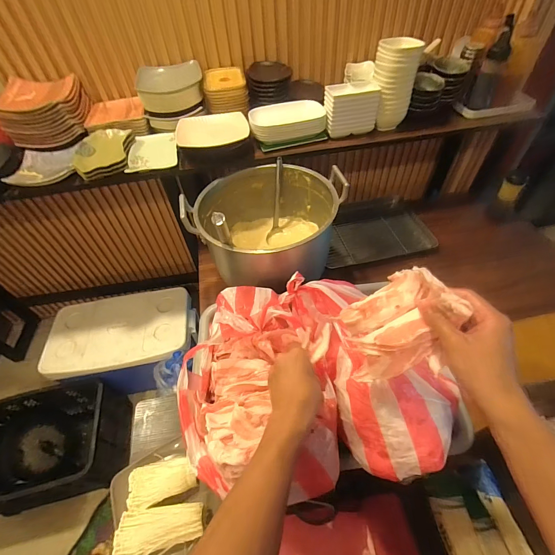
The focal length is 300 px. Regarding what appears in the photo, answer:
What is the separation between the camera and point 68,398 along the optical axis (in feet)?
4.252

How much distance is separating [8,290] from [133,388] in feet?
3.326

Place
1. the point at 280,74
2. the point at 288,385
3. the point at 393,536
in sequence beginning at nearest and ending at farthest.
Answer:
the point at 288,385, the point at 393,536, the point at 280,74

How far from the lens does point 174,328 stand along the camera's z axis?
1.305 meters

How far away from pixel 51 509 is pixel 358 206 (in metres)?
1.688

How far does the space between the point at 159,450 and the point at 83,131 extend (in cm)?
93.0

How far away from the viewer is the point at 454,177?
1.418 m

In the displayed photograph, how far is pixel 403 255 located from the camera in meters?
1.035

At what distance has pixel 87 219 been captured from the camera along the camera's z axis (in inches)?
31.79

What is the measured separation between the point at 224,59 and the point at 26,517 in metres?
1.833

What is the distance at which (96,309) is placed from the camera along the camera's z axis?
1.450m

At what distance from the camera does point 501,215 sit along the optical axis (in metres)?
1.040

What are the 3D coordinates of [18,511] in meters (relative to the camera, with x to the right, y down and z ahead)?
(-0.965, 0.872, 1.119)

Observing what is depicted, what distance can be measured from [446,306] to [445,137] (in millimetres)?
1355

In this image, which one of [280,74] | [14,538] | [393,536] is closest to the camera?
[393,536]

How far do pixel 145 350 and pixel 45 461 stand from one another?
0.590 m

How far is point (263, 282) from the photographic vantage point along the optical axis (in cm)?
78.3

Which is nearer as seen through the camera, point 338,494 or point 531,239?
point 338,494

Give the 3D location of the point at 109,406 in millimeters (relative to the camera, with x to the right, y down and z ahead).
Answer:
(-721, 556, 1290)

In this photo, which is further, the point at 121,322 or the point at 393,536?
the point at 121,322

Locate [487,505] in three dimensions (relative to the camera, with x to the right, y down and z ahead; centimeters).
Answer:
(37.7, 40.8, 53.8)

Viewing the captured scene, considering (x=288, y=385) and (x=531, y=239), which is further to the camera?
(x=531, y=239)

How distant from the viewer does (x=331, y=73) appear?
43.24 inches
